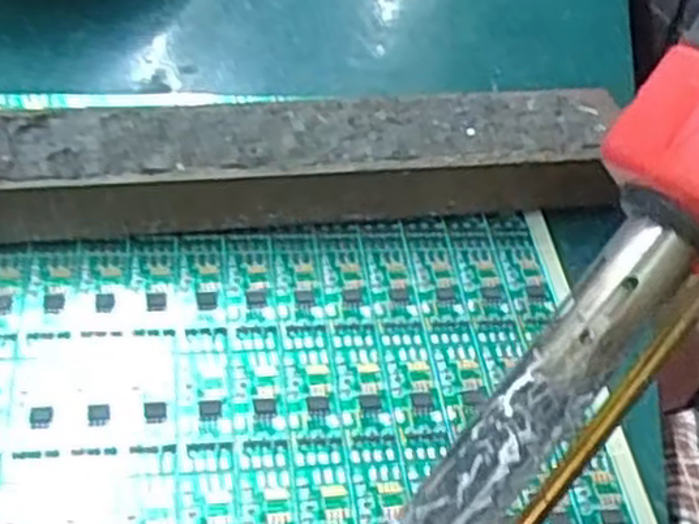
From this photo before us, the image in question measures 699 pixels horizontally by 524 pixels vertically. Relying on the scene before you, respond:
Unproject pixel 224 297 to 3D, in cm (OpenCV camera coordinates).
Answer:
(-3.0, 0.9, 23.9)

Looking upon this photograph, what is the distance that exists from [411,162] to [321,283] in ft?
0.129

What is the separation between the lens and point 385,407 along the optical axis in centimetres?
22.1

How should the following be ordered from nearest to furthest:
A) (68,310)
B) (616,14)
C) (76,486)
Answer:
1. (76,486)
2. (68,310)
3. (616,14)

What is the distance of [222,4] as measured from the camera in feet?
1.083

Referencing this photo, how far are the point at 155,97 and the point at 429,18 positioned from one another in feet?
0.342

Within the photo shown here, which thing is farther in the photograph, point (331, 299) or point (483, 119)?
point (483, 119)

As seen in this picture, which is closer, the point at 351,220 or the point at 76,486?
the point at 76,486

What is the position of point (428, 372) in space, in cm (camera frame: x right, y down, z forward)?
(1.9, 2.6, 23.1)

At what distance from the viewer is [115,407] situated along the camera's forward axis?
0.214 meters

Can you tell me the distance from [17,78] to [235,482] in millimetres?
150

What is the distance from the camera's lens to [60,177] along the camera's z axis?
0.233m

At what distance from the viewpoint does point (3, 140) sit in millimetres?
239

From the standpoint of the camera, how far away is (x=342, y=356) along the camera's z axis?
0.231 metres

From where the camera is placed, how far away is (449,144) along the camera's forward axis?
10.19 inches

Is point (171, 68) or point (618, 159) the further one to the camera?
point (171, 68)

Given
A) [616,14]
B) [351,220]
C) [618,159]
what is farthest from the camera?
[616,14]

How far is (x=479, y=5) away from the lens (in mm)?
349

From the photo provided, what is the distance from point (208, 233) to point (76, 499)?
8.0cm

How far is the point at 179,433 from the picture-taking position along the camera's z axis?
21.1cm

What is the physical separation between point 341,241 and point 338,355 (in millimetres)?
38

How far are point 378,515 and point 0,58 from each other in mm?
185

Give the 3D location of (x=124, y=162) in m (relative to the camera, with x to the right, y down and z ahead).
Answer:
(-0.055, -0.024, 0.240)
